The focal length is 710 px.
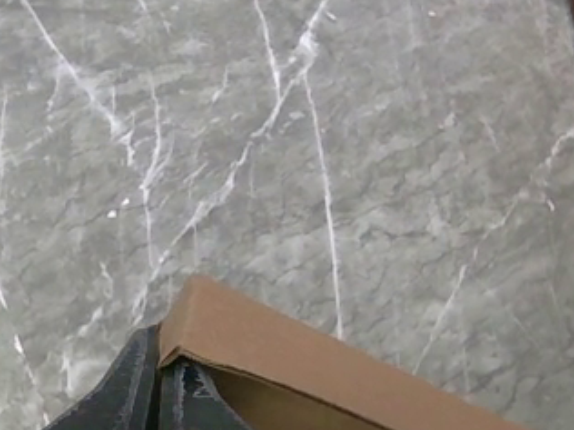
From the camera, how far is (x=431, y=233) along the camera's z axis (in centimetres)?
43.8

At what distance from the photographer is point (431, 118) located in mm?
474

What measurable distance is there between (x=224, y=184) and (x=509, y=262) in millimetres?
181

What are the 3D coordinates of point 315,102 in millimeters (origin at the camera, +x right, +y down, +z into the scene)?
(16, -68, 447)

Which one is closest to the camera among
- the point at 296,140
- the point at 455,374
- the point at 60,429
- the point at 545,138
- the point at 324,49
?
the point at 60,429

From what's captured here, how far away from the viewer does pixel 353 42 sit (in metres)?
0.478

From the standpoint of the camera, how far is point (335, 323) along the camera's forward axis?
39.1cm

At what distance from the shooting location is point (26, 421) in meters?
0.314

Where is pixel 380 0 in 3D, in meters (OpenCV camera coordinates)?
(0.061, -0.144, 0.501)

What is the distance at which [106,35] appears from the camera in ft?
1.363

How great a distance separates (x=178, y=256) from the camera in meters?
0.375

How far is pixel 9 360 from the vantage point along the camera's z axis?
0.323 metres

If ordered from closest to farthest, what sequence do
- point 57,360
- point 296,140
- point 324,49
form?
point 57,360 → point 296,140 → point 324,49

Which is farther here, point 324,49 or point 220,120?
point 324,49

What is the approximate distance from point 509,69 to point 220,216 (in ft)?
0.802

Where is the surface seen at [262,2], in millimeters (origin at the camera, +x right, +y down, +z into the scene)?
(-17, -135, 466)

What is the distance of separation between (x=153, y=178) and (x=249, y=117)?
74mm

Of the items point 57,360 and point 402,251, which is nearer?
point 57,360

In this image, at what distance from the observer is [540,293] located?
447 millimetres

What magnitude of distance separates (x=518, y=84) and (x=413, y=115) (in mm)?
92

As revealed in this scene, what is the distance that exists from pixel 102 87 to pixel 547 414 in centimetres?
31.3

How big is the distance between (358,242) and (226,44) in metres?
0.146

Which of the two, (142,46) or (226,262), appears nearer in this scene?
(226,262)
